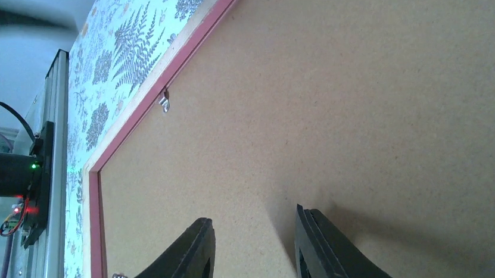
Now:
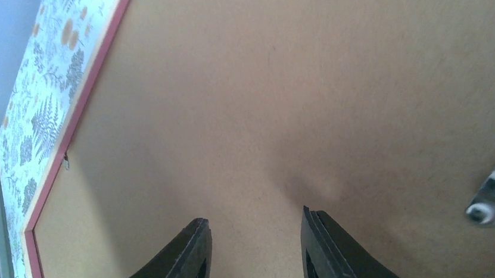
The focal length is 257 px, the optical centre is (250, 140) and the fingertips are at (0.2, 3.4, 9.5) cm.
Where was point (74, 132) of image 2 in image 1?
[186, 61]
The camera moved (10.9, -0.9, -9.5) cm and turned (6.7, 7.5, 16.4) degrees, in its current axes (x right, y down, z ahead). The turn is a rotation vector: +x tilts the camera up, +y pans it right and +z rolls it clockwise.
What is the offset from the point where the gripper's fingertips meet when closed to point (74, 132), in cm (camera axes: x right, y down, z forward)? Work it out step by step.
Same point in image 1: (186, 61)
Lens distortion: small
Corrected for the turn = (186, 61) rotated by (-6.7, -7.5, -16.4) degrees = (135, 116)
Shift in x = 135 − 74 = 61 px
Pixels from centre = 135 − 250 = -115 px
Depth = (focal length × move right − pixels from centre × move ahead) ÷ shift = (257 × 10.9 − (-115) × (-9.5)) ÷ 61 = (2801.3 − 1092.5) ÷ 61 = 1708.8 ÷ 61 = 28.0 cm
Right of the camera ≈ -19.4 cm
Down from the camera ≈ -0.9 cm
Offset = (right, down, depth) − fingertips = (-19.4, -0.9, 28.0) − (0.2, 3.4, 9.5) = (-19.6, -4.3, 18.5) cm
Between the fingers? no
